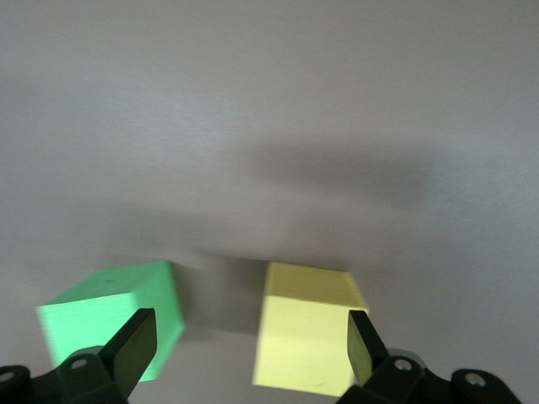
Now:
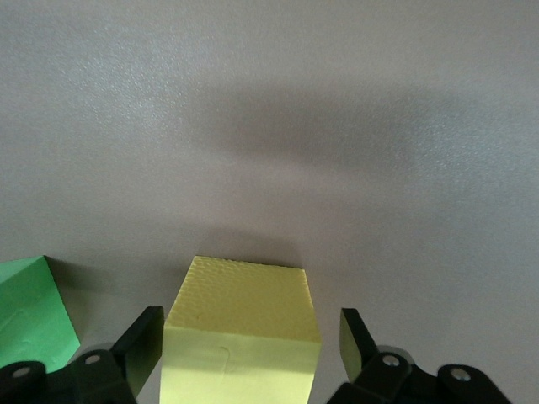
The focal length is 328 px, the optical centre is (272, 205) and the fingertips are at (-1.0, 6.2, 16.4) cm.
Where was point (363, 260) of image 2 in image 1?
[392, 266]
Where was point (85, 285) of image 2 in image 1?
[193, 282]
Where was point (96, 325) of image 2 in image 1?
[197, 312]
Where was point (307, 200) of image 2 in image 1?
[349, 222]
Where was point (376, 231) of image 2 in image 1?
[399, 245]
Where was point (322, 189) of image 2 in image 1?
[359, 214]
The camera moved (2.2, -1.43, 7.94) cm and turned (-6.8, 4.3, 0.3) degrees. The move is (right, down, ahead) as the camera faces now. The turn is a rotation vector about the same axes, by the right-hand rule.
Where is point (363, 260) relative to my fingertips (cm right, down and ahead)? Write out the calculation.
In image 1: (392, 266)
Lens distortion: small
With the camera's turn undone = (392, 266) rotated by (6.8, -4.3, -0.3) degrees = (363, 225)
Parallax in y = 225 - 260 = -35 px
Pixels from centre = 225 - 205 = 20 px
Depth = (focal length * move down - pixels from centre * move ahead) / parallax = (328 * (-1.43) - 20 * 7.94) / (-35) = (-469.04 - 158.8) / (-35) = -627.84 / (-35) = 17.9 cm
Right of the camera = (x - centre x) * depth / focal length = (363 - 272) * 17.9 / 328 = 5.0 cm
Down from the camera = (y - centre y) * depth / focal length = (260 - 205) * 17.9 / 328 = 3.0 cm
Offset = (right, down, depth) - fingertips = (5.0, 3.0, 17.9) - (-1.0, 6.2, 16.4) = (6.0, -3.2, 1.5) cm
Would the fingertips close on that exact spot? no
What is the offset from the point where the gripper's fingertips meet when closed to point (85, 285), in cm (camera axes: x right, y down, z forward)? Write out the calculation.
In image 1: (193, 282)
Lens distortion: small
With the camera's turn undone = (193, 282) rotated by (6.8, -4.3, -0.3) degrees = (169, 243)
Parallax in x = 169 - 85 = 84 px
Pixels from centre = 169 - 272 = -103 px
Depth = (focal length * move right - pixels from centre * move ahead) / parallax = (328 * 2.2 - (-103) * 7.94) / 84 = (721.6 - (-817.82)) / 84 = 1539.42 / 84 = 18.3 cm
Right of the camera = (x - centre x) * depth / focal length = (85 - 272) * 18.3 / 328 = -10.4 cm
Down from the camera = (y - centre y) * depth / focal length = (285 - 205) * 18.3 / 328 = 4.5 cm
Offset = (right, down, depth) - fingertips = (-10.4, 4.5, 18.3) - (-1.0, 6.2, 16.4) = (-9.4, -1.7, 1.9) cm
Would the fingertips close on that exact spot? no
